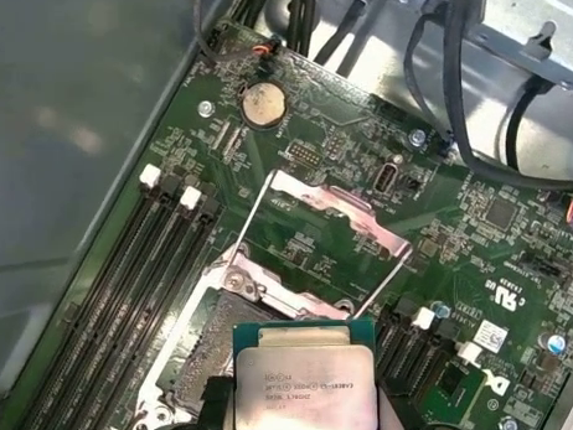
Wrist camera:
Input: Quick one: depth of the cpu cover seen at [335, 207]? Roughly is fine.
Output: Its depth is about 9 in.
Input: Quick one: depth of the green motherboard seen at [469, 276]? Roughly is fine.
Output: Its depth is about 9 in.
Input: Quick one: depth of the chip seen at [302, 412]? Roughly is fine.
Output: Its depth is about 6 in.
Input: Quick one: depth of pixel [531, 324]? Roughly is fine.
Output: Its depth is about 9 in.
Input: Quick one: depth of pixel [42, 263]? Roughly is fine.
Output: Its depth is about 8 in.
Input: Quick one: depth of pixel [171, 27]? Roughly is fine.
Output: Its depth is about 8 in.
